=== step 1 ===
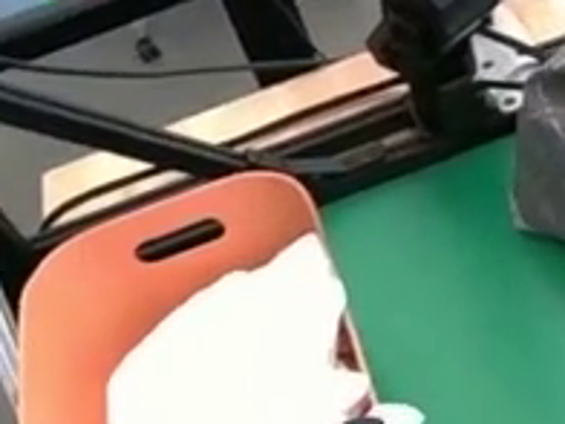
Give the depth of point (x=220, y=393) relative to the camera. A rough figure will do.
54 cm
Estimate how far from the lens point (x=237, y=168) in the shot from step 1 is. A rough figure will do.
73 cm
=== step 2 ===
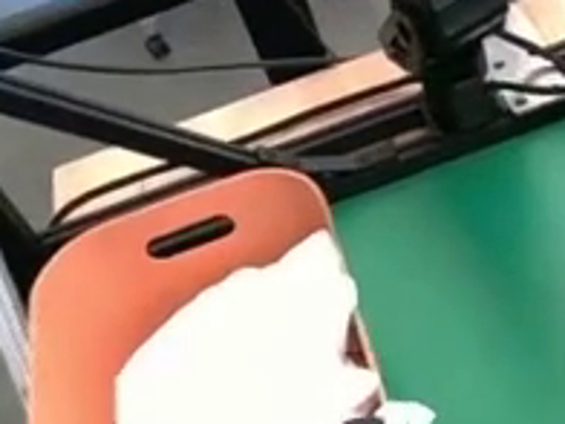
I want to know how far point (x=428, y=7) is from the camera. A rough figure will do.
66 cm
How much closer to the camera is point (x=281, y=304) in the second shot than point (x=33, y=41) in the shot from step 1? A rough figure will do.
43 cm
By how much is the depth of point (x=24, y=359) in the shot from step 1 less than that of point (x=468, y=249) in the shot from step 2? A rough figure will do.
10 cm
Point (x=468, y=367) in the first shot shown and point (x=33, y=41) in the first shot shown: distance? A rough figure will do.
61 cm
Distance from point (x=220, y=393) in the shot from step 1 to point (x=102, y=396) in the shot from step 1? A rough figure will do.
10 cm
